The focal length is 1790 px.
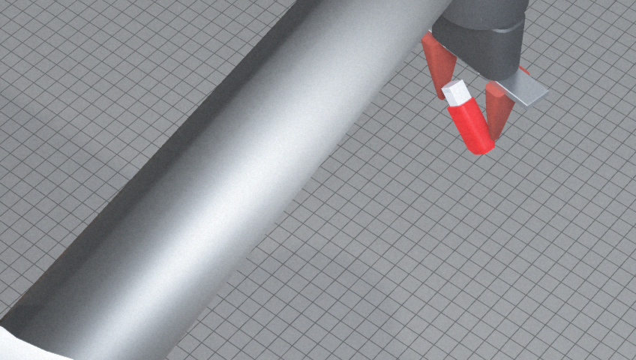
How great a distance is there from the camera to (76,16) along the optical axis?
2.58m

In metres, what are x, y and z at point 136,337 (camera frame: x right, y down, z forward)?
(-0.077, 0.067, 0.764)

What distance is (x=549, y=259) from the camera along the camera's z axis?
230.6cm

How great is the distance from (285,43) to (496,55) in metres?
0.34

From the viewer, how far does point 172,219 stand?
2.634ft

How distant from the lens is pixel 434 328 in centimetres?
223.7

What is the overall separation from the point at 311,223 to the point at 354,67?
1427 mm

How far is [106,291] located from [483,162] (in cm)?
167.7

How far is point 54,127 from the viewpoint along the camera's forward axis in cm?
244.7

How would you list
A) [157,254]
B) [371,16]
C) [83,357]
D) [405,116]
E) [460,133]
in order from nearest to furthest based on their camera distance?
[83,357] → [157,254] → [371,16] → [460,133] → [405,116]

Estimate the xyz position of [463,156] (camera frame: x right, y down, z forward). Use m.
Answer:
(0.197, -0.032, 2.417)

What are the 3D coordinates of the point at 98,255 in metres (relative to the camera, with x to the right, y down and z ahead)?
(-0.095, 0.033, 0.779)

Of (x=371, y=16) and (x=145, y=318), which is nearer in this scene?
(x=145, y=318)

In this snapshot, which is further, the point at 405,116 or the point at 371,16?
the point at 405,116

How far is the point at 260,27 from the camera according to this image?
2.57 m

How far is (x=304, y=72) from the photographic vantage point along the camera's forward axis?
0.90m

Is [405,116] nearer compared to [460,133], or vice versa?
[460,133]

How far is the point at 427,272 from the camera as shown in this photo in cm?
229.2

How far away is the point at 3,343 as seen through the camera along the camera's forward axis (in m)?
0.72

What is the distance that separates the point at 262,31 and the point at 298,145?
5.593ft

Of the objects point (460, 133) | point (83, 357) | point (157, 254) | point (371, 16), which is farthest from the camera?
point (460, 133)

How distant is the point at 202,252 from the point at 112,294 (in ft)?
0.19

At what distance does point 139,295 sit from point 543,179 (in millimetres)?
1665
